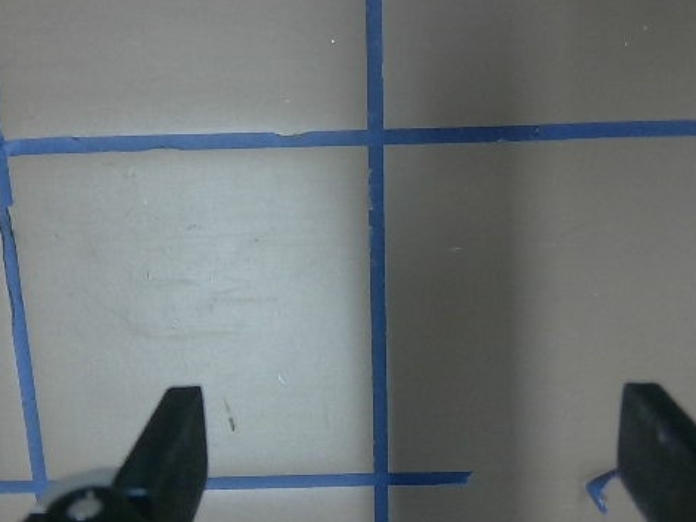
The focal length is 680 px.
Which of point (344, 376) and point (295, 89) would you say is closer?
point (295, 89)

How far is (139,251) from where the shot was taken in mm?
444

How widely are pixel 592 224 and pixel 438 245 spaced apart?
3.89 inches

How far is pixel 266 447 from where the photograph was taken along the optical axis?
0.471 metres

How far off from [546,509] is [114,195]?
359 millimetres

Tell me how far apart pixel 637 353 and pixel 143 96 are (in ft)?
1.177

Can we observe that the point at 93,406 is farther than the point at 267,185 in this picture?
Yes

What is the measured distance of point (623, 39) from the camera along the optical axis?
16.29 inches

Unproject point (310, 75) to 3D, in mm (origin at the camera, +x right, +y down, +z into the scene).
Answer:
(-23, -115, 420)

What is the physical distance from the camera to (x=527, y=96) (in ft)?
1.383

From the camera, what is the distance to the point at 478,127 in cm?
42.6

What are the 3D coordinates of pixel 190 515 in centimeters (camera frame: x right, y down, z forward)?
(-2.9, 4.7, 12.8)

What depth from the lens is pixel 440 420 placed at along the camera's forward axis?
0.465 meters

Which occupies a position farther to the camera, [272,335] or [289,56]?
[272,335]

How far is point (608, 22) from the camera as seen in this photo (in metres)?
0.412

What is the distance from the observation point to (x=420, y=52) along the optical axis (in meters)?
0.417

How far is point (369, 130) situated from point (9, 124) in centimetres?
22.6

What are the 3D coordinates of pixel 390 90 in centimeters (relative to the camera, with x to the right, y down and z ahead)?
(2.6, -10.6, 42.1)

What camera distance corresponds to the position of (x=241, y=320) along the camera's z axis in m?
0.453

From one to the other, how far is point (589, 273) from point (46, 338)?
35.9cm

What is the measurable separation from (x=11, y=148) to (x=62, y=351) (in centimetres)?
13.6
